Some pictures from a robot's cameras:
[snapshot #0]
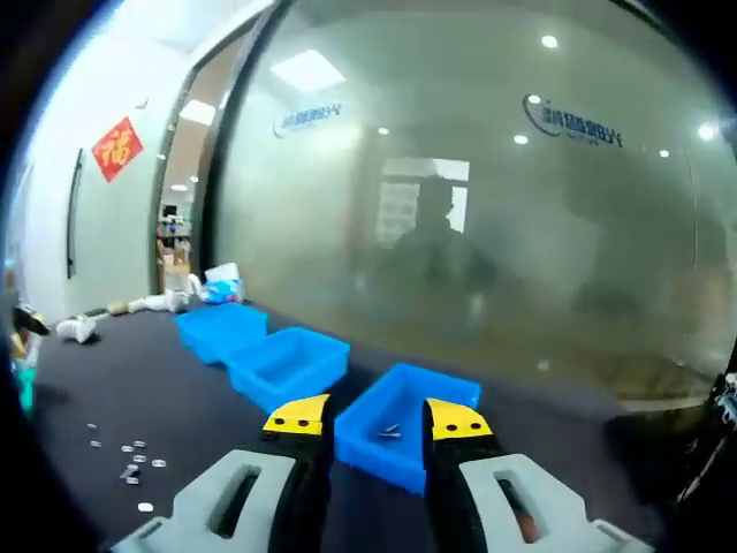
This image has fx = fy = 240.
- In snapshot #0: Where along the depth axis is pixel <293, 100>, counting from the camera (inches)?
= 20.7
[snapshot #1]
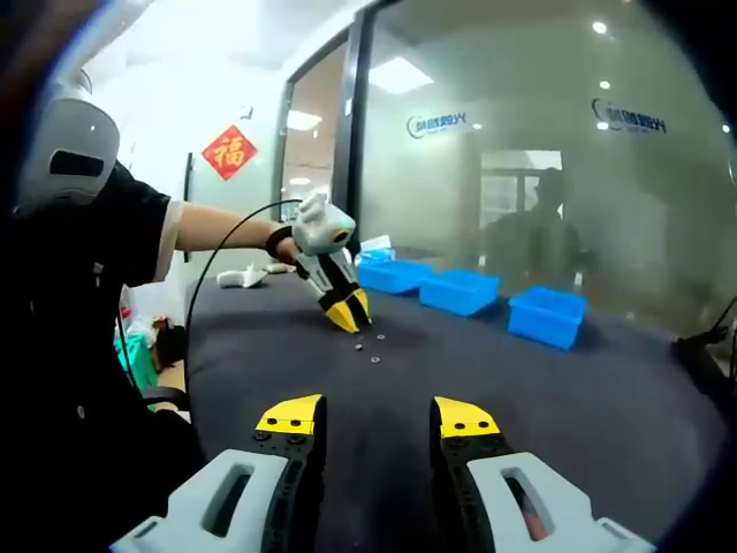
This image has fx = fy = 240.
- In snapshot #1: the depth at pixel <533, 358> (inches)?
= 10.1
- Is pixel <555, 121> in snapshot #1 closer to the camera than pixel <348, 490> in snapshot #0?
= nope
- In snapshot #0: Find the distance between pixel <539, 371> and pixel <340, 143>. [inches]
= 25.6
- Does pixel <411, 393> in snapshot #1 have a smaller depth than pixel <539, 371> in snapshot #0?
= yep
